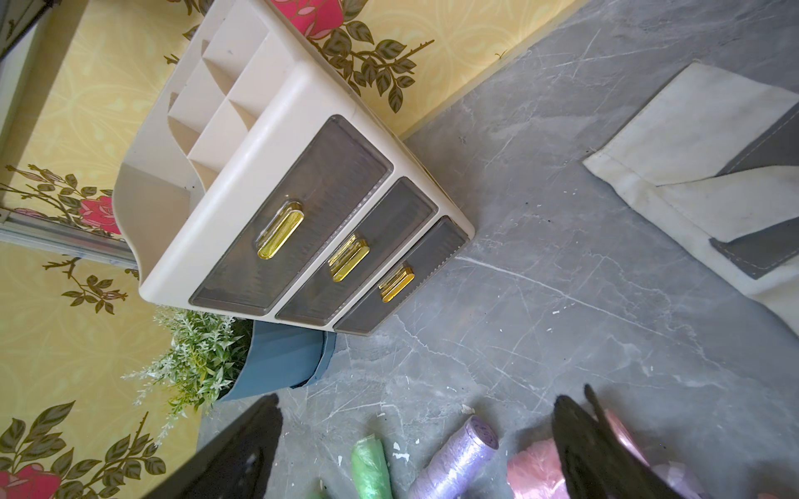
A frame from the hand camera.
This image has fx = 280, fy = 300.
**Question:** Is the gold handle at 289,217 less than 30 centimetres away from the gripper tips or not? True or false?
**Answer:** True

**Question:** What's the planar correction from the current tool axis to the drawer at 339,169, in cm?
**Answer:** Move 4.9 centimetres left and 4.9 centimetres up.

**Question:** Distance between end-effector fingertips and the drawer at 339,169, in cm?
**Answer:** About 15.0 centimetres straight-line.

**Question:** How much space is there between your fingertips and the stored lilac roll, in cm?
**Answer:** It measures 20.5 centimetres.

